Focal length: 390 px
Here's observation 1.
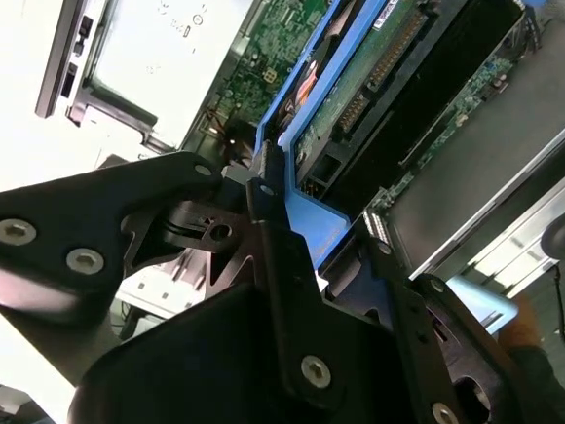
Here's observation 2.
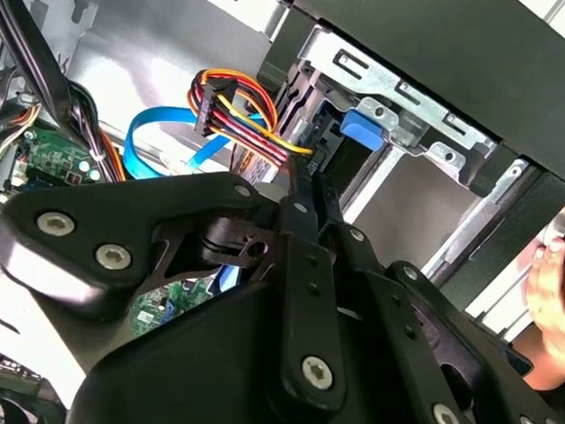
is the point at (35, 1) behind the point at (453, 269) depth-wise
yes
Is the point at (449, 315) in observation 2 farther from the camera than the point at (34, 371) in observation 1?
yes
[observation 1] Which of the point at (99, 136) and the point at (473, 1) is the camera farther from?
the point at (99, 136)
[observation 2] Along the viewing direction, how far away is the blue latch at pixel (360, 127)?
144 millimetres
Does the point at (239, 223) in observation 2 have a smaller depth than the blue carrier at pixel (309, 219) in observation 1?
yes
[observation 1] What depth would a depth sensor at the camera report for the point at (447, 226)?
345 millimetres
